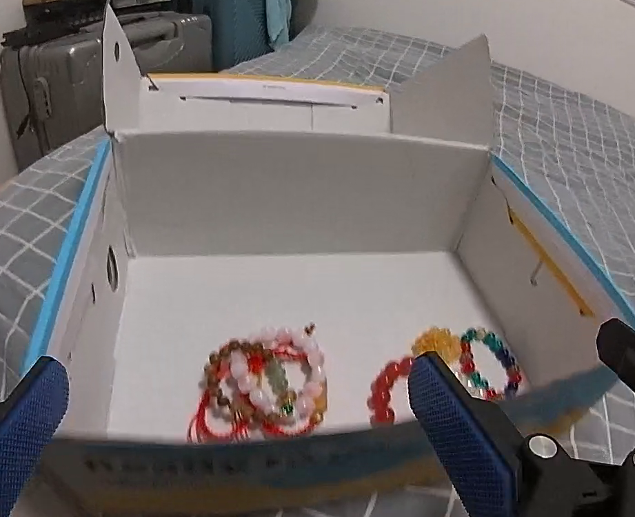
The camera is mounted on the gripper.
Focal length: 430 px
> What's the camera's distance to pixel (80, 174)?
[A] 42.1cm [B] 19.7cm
[A]
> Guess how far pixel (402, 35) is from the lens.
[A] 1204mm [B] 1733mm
[A]
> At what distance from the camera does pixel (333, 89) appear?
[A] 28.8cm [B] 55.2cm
[B]
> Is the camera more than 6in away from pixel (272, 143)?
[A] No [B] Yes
[B]
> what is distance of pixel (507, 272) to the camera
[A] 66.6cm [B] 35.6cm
[B]
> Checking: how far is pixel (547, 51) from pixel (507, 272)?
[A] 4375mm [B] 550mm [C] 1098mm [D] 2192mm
[C]
